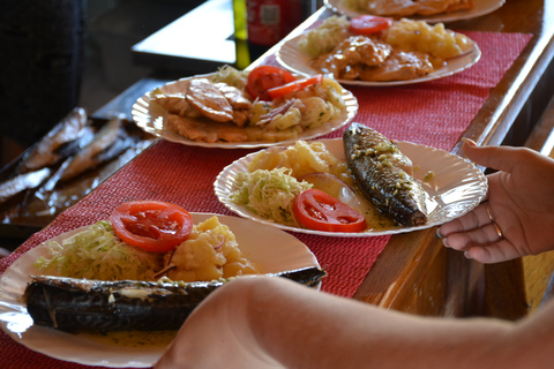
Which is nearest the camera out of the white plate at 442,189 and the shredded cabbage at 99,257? the shredded cabbage
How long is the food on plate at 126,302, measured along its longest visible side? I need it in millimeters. 222 mm
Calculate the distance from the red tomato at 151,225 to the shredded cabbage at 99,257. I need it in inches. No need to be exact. 2 in
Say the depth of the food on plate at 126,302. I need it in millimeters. 754 mm
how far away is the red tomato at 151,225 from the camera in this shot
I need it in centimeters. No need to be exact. 85 cm
